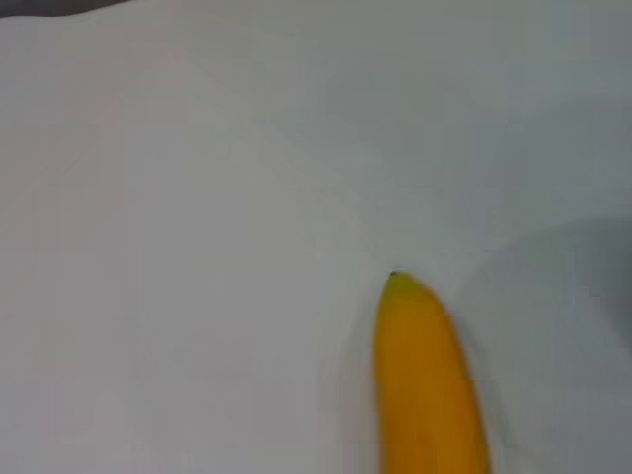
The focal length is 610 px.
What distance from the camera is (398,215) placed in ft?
0.996

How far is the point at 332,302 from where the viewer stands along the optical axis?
27.1cm

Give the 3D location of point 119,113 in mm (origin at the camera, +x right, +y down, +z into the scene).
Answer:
(-118, -74, 367)

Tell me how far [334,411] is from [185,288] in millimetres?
91

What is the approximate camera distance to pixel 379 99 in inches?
14.28

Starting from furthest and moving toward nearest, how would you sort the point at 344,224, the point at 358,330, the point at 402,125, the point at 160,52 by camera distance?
1. the point at 160,52
2. the point at 402,125
3. the point at 344,224
4. the point at 358,330

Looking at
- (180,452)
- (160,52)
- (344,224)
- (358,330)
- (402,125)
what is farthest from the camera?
(160,52)

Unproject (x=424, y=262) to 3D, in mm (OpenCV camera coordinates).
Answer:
(50, 12, 283)

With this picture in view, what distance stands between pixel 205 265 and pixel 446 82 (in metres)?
0.187

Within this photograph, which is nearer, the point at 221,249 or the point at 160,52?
the point at 221,249

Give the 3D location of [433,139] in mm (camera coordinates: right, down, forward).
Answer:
(65, -54, 338)

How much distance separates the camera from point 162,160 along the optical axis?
1.109ft

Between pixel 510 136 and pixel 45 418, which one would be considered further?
pixel 510 136

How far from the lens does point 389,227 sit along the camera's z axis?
0.298 meters

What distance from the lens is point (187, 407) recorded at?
24.0cm

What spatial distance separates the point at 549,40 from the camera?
1.281ft

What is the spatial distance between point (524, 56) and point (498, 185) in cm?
11.5

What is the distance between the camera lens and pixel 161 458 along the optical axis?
0.227 meters

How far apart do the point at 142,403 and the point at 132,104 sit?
0.200 m

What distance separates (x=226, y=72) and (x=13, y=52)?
0.151 metres

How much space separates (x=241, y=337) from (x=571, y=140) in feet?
0.678

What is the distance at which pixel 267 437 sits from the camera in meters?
0.231

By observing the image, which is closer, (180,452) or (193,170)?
(180,452)
